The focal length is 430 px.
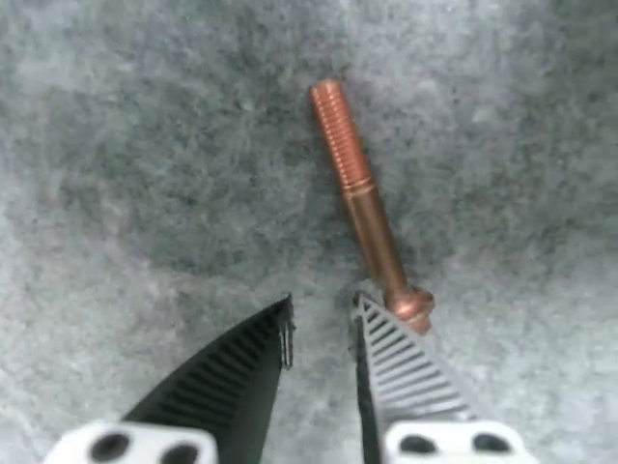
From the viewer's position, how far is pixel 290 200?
13.5cm

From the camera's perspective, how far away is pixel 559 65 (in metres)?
0.113

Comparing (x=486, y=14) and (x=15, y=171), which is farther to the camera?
(x=15, y=171)

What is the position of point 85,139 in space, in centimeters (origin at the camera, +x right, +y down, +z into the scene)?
(-6.8, -2.8, 13.2)

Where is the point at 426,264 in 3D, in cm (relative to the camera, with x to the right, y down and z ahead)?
(3.8, 1.0, 14.0)

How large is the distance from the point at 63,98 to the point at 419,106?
102mm

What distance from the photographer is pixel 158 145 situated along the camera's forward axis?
0.131 meters

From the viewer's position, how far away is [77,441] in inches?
2.80

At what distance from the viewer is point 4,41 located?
0.122 meters

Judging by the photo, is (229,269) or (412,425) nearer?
(412,425)

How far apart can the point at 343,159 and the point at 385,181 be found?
17mm

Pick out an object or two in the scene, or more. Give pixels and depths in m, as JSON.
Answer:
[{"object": "copper bolt", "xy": [359, 194], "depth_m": 0.125}]

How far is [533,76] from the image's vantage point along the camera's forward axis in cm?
11.5

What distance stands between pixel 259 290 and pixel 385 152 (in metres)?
0.063

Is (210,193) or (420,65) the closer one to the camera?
(420,65)

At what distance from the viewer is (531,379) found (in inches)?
6.14

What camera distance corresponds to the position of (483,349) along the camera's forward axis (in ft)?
0.500

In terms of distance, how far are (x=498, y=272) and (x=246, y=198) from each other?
8.3cm
